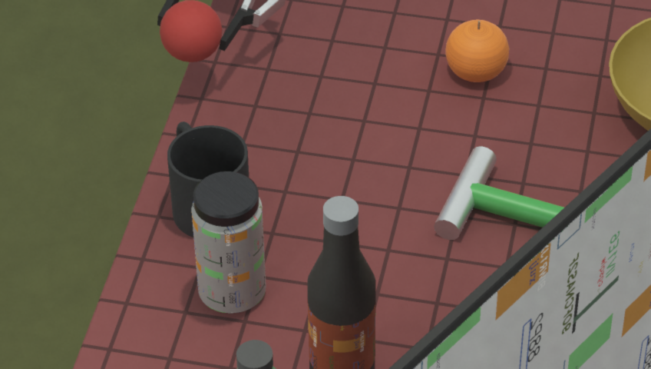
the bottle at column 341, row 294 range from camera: 1.76m.
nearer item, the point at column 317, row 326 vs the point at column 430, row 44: The point at column 317, row 326.
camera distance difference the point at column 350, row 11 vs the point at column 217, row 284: 0.34m.
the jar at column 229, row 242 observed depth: 1.87m.
